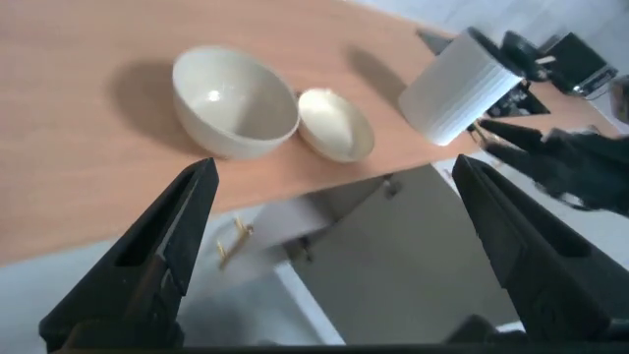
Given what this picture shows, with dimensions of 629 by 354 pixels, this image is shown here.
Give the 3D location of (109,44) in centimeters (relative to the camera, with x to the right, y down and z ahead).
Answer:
(-23.5, -15.6, 36.6)

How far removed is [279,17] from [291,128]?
0.397 meters

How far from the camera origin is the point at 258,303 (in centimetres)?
105.0

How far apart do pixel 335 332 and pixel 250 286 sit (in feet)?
1.250

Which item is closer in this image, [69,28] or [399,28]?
[69,28]

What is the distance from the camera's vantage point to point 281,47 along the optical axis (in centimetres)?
57.0

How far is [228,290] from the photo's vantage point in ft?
3.316

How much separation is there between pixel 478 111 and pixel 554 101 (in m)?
1.209

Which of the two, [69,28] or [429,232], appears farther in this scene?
[429,232]

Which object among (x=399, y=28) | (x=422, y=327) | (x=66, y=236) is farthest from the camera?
(x=399, y=28)

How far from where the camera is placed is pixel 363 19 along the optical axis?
92.6cm

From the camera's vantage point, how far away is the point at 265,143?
318mm

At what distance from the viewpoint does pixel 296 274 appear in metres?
1.171

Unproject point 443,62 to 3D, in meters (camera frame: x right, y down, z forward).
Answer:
(0.243, -0.218, 0.592)

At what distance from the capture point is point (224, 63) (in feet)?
1.197

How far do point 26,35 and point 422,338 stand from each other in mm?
902

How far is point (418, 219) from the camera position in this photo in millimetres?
704

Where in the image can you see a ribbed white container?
(457,84)
